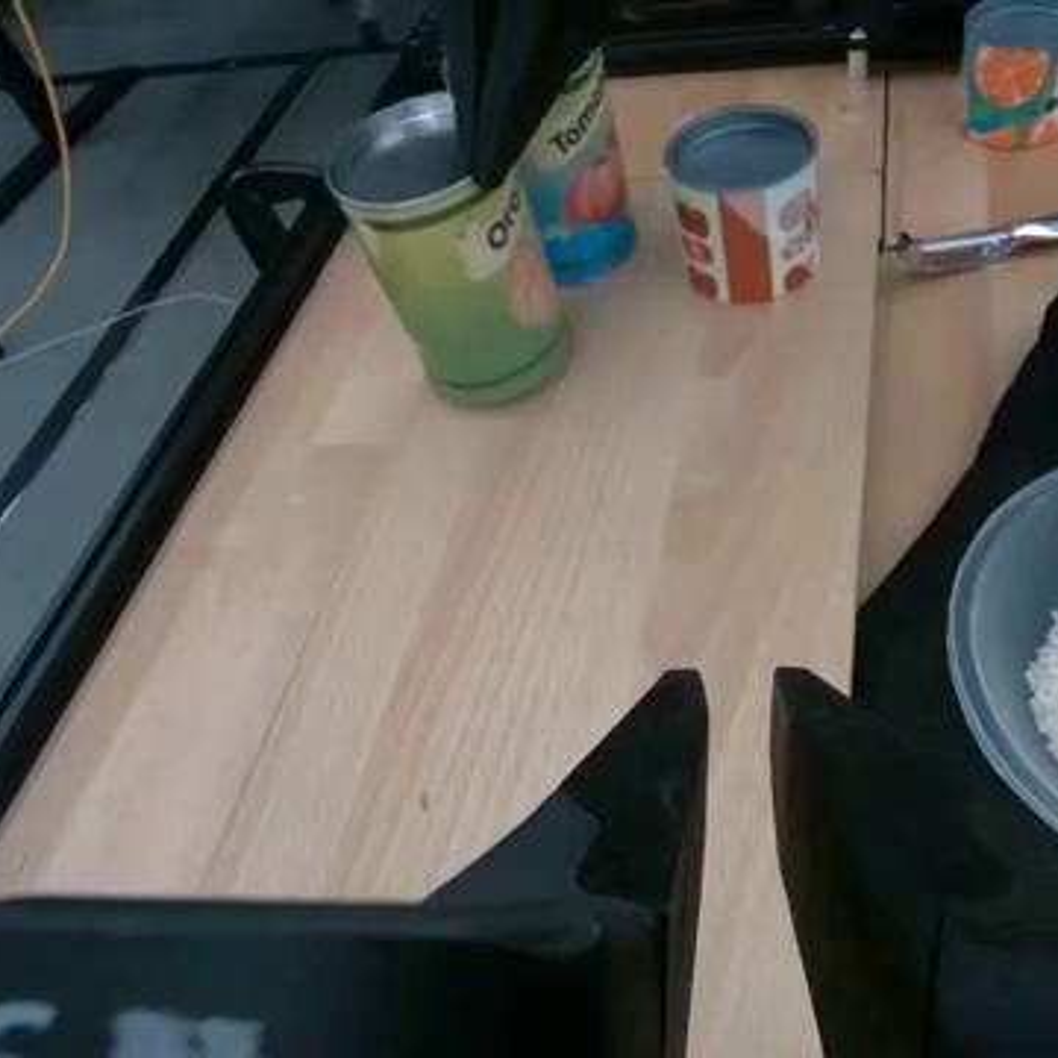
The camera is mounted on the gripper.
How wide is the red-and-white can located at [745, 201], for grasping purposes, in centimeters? 6 centimeters.
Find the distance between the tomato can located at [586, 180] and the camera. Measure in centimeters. 42 centimeters.
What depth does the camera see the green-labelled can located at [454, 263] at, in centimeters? 35 centimeters.
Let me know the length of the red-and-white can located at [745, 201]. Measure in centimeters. 8 centimeters.
